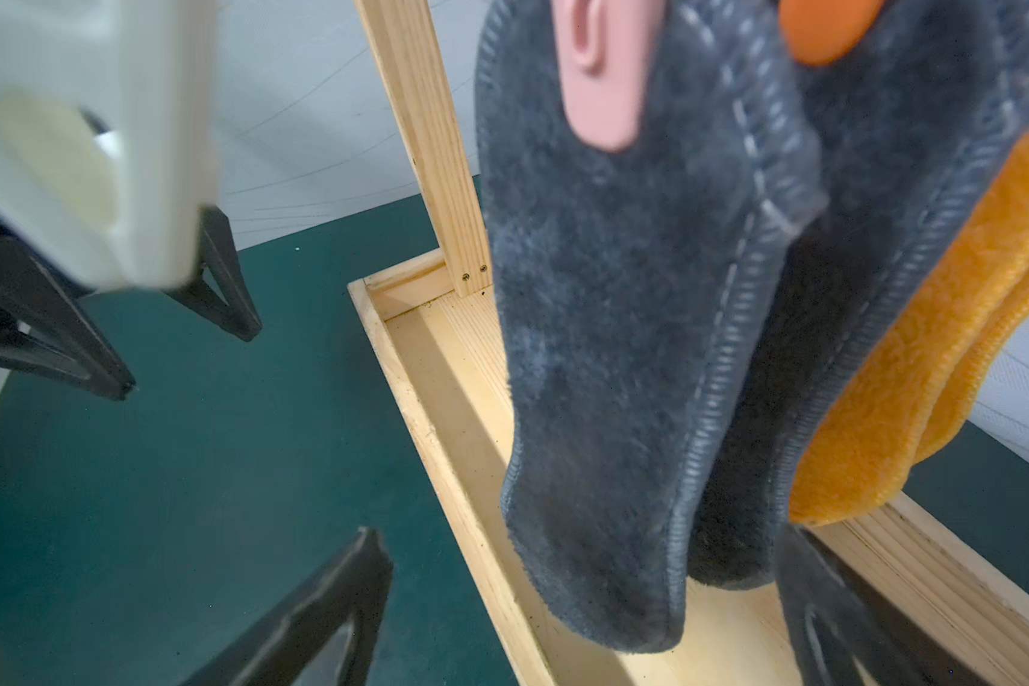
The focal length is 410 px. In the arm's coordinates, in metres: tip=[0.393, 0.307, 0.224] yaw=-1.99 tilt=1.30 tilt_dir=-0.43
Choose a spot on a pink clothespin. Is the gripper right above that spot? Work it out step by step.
Pink clothespin: at (600, 50)
Spot straight below the gripper: below the picture
Gap right in the picture: about 0.001 m
Gap up in the picture: about 0.031 m
Picture right, in the arm's axes = (cos(yaw), sin(yaw)) = (cos(-1.99), sin(-1.99)) = (-0.407, -0.913)
Picture up, in the arm's axes = (-sin(yaw), cos(yaw)) = (0.913, -0.407)
Move = gap right * picture right + gap up * picture up = 0.001 * (-0.407, -0.913) + 0.031 * (0.913, -0.407) = (0.028, -0.014) m
Goal = tip + move = (0.393, 0.307) + (0.028, -0.014) = (0.421, 0.293) m
Length of the move = sqrt(0.028^2 + (-0.014)^2) = 0.031 m
Lined up (within 0.02 m)? 0.031 >= 0.02, so no
